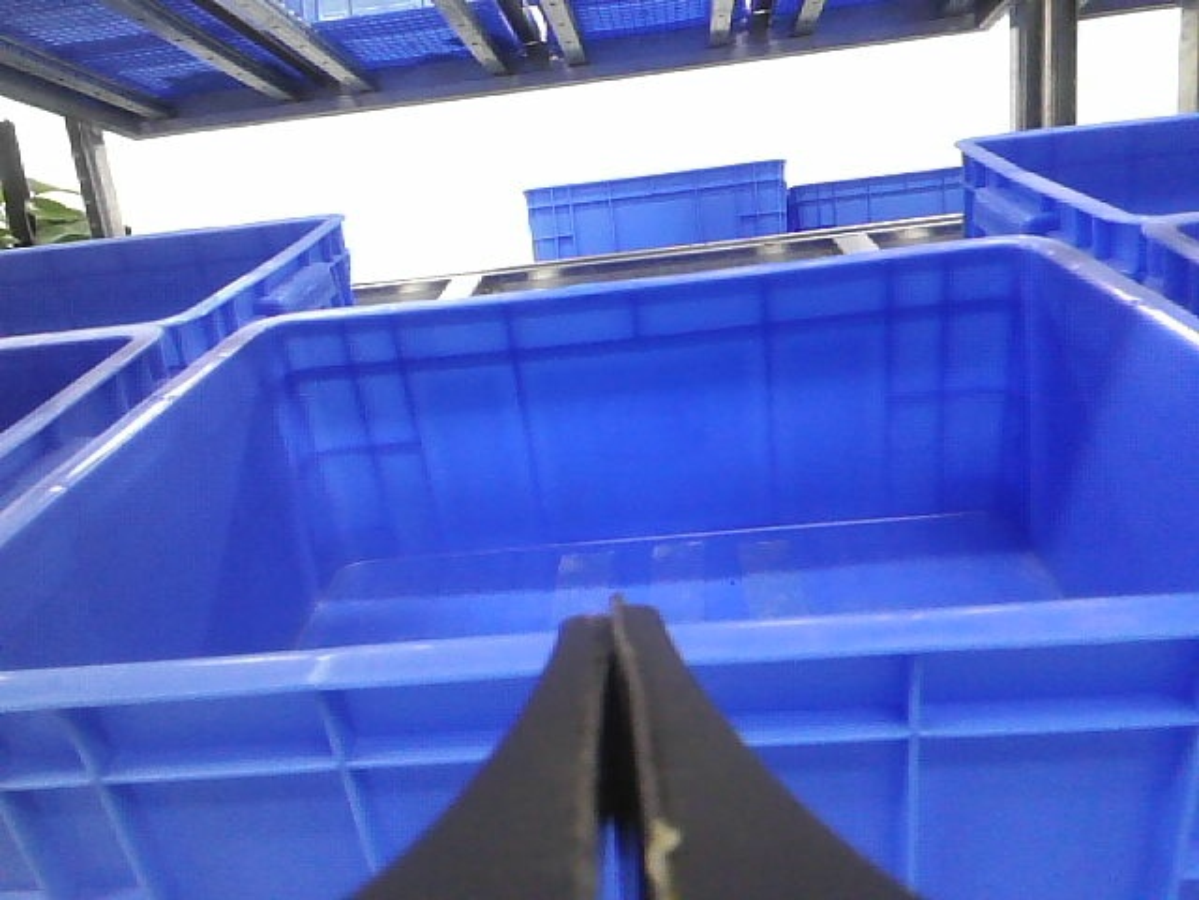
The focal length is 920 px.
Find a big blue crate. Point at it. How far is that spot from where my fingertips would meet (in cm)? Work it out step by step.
Where the fingertips would meet: pixel (617, 682), depth: about 11.7 cm
Big blue crate: pixel (731, 201), depth: about 153.6 cm
Ahead = object depth - fingertip depth = 153.6 - 11.7 = 141.9 cm
Right of the fingertips: about 22.6 cm
Down from the fingertips: about -40.9 cm
Total distance = sqrt(ahead^2 + right^2 + down^2) = sqrt(141.9^2 + 22.6^2 + (-40.9)^2) = 149.4 cm
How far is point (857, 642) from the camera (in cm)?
20.9
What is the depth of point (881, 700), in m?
0.217
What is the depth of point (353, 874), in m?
0.253
